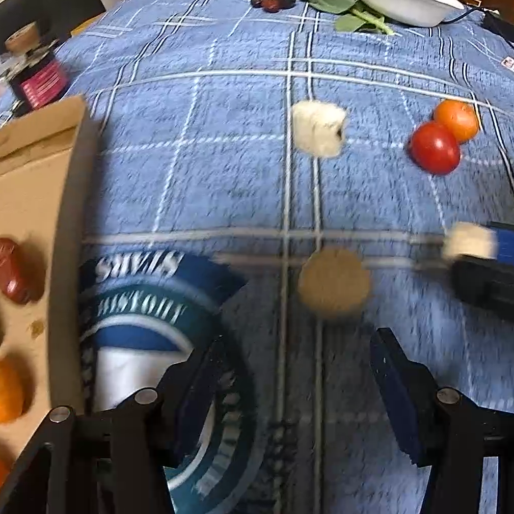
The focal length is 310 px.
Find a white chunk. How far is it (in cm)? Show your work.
Pixel: (319, 123)
Opposite edges: (292, 125), (342, 132)
Apparent size = √((342 - 292)² + (132 - 125)²) = 50 px
Real size ≈ 2.8 cm
Distance from the camera = focal length × real size / apparent size = 310 × 2.8 / 50 = 17.4 cm
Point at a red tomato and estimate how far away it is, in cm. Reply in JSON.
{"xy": [432, 145], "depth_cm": 16.1}
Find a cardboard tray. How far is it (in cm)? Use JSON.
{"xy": [56, 139], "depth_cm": 16.5}
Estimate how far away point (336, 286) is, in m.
0.12
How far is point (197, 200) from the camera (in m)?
0.16
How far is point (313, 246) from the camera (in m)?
0.15
